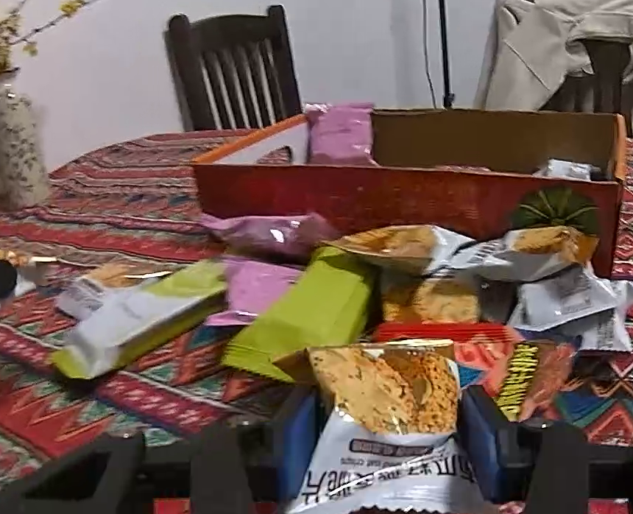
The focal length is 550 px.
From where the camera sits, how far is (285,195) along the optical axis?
401 millimetres

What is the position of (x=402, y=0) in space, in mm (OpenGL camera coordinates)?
(307, 987, -1921)

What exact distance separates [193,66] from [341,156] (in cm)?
64.1

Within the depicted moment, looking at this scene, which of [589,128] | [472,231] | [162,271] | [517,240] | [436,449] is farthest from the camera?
[589,128]

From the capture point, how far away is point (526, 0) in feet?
3.85

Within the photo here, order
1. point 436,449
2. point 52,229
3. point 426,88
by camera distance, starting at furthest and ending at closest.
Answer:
point 426,88 > point 52,229 > point 436,449

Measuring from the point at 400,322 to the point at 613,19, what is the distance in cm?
118.5

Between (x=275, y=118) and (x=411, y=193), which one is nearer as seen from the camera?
(x=411, y=193)

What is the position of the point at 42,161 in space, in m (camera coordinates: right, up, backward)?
(-0.393, 0.134, -0.701)

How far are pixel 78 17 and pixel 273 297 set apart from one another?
818 millimetres

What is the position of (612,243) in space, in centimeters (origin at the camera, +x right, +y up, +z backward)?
(17.7, 0.9, -29.6)

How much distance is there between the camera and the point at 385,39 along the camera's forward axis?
1.95 m

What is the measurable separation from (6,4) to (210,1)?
52.6 cm

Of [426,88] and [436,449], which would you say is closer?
[436,449]

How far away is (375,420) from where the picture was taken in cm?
12.6

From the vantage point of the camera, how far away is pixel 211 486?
0.247 ft

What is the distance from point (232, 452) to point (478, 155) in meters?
0.50

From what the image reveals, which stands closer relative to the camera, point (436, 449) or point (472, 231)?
point (436, 449)

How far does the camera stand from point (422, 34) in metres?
1.95

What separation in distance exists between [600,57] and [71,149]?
3.848 ft

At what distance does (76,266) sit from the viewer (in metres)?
0.46

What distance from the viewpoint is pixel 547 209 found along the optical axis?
30.7 centimetres

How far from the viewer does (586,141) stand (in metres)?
0.47
